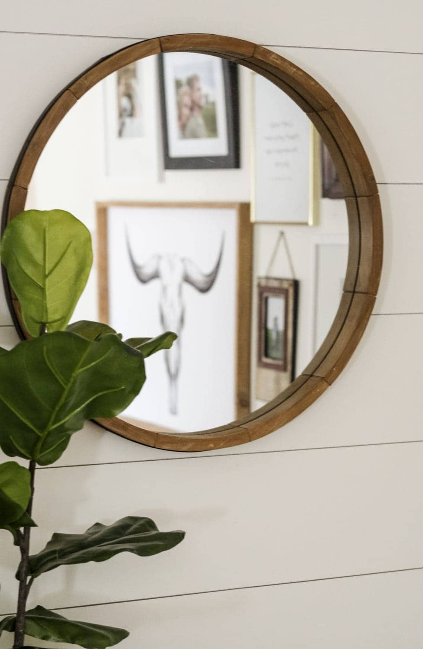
A ruler laid along the mirror glass would read about 0.6 m.
